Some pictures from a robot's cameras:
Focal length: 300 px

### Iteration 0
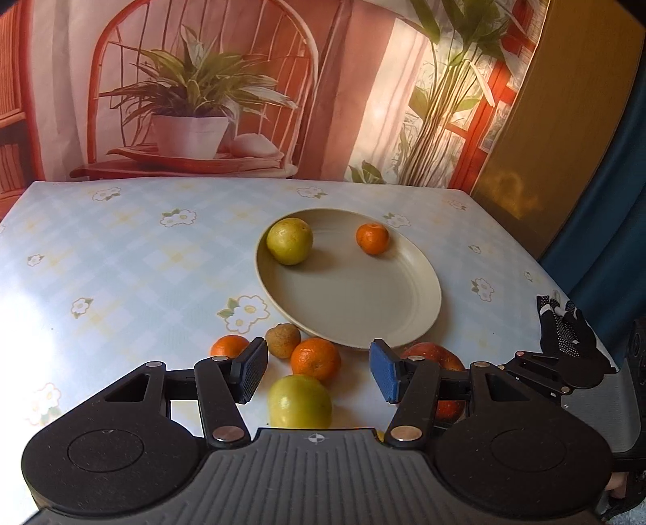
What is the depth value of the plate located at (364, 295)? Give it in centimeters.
30.8 cm


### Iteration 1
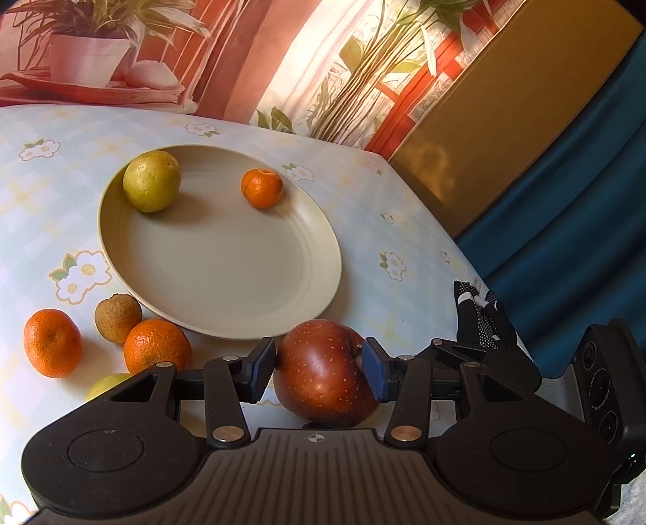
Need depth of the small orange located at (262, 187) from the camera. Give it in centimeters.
25.7 cm

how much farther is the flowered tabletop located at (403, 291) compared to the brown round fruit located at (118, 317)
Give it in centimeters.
18.9 cm

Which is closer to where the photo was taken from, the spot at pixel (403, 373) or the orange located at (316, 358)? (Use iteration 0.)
the spot at pixel (403, 373)

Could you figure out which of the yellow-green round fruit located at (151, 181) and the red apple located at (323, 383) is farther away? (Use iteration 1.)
the yellow-green round fruit

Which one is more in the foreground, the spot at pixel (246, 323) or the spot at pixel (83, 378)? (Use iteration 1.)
the spot at pixel (83, 378)

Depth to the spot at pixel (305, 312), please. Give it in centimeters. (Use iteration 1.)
21.1 cm

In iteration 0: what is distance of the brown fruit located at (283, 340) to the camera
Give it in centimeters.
22.6 cm

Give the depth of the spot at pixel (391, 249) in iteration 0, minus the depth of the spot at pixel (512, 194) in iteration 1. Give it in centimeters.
-32.6 cm

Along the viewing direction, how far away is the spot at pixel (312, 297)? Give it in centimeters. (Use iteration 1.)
22.5 cm

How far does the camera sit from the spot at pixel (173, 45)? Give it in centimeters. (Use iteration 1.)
31.2 cm

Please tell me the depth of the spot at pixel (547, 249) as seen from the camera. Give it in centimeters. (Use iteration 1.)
57.9 cm

